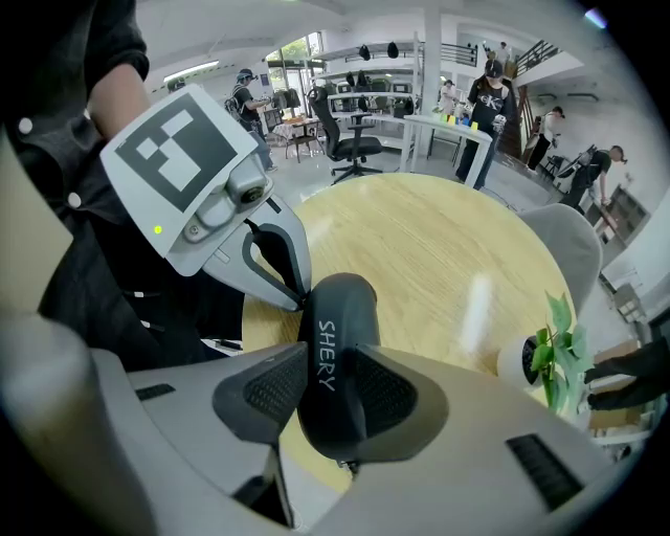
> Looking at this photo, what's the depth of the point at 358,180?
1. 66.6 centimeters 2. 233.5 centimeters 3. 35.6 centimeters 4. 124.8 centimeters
3
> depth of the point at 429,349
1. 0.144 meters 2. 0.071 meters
1
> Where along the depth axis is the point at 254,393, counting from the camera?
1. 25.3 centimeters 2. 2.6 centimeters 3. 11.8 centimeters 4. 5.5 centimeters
4
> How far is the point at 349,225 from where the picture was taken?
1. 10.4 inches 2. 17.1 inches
1
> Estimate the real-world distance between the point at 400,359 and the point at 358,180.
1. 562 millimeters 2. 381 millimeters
2
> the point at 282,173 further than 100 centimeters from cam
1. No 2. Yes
2
